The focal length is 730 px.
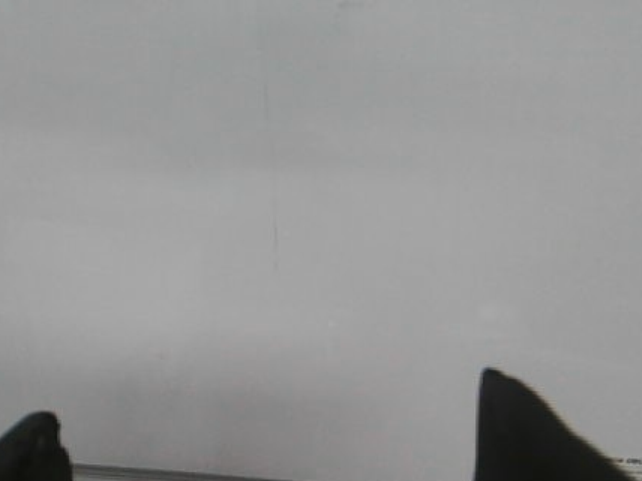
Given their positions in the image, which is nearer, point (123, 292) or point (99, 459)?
point (123, 292)

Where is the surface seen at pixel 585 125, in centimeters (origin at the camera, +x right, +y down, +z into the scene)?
(9.6, -4.2, 27.8)

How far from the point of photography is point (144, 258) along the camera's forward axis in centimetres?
30.6

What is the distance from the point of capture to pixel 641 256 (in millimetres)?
311

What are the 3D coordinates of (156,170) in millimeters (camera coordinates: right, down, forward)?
(-64, -28, 284)

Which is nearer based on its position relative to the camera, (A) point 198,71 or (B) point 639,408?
(A) point 198,71

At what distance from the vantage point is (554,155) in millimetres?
284

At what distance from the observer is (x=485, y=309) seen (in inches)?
12.69

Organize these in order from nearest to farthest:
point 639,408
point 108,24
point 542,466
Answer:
point 542,466
point 108,24
point 639,408

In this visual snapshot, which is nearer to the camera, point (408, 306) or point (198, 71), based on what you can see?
point (198, 71)

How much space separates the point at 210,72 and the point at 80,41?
0.152ft

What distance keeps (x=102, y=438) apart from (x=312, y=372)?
4.56 inches

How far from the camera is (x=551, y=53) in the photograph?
0.26 m

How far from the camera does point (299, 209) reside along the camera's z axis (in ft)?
0.96

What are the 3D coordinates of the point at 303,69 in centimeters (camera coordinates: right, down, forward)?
(-0.6, -6.1, 26.3)

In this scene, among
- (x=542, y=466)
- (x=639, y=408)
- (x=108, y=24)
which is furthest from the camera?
(x=639, y=408)

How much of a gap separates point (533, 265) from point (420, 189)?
6.1 cm

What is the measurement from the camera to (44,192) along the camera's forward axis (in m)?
0.29

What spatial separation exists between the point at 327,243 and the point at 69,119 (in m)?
0.11

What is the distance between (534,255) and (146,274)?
6.40 inches

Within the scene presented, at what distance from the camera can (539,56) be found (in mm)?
263

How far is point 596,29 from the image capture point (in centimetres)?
25.9

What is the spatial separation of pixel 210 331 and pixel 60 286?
0.07 meters
